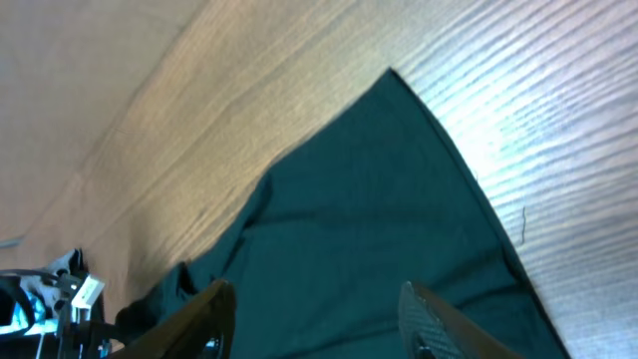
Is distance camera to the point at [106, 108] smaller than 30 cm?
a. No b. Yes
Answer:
a
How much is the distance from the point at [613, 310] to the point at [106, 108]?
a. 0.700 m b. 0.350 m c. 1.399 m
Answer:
a
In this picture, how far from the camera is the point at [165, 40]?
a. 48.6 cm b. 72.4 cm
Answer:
a
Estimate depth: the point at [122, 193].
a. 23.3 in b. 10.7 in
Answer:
a
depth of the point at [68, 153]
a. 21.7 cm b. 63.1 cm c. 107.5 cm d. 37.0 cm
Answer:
b
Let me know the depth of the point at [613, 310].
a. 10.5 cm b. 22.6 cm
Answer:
b
